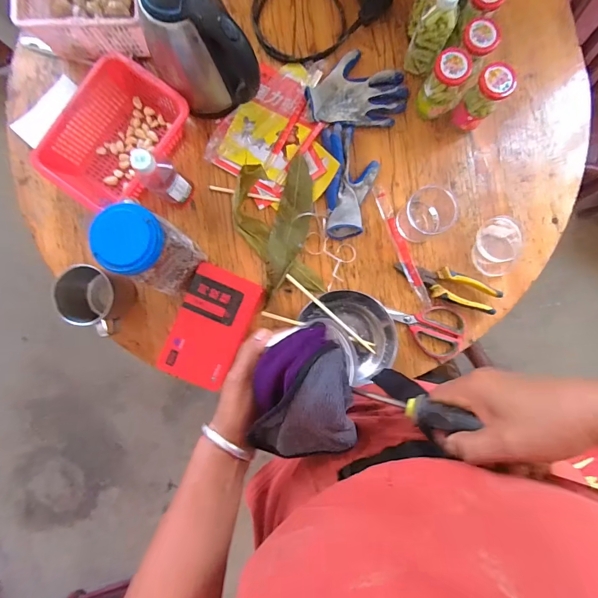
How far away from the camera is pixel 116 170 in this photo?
689mm

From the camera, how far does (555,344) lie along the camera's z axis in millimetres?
1307

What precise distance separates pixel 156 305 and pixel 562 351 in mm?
1402

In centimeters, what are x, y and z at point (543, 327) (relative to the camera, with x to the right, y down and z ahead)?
(91.7, 10.8, 131.5)

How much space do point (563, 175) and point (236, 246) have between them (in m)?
0.641

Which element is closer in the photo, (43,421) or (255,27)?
(255,27)

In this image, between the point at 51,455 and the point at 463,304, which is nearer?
the point at 463,304

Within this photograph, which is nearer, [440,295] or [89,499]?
[440,295]

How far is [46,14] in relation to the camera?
64.5 cm

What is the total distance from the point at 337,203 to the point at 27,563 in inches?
67.83

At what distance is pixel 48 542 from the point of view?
1.339m

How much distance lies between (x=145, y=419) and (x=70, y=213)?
0.915 meters

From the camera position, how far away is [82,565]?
1.308m

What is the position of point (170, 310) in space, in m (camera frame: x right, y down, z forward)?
(-0.251, 0.022, 0.697)

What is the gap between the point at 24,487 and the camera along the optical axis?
4.396 feet

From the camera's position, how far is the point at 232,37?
0.506 meters

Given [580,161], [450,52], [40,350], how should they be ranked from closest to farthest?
[450,52], [580,161], [40,350]

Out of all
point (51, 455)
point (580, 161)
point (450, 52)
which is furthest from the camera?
point (51, 455)

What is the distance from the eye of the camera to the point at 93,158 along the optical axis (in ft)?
2.265

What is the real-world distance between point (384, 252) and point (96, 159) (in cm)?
59.0

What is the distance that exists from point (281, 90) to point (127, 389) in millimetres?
1144

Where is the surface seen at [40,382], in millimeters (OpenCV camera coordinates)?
(-848, 275, 1181)

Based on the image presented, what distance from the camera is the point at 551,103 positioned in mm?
665
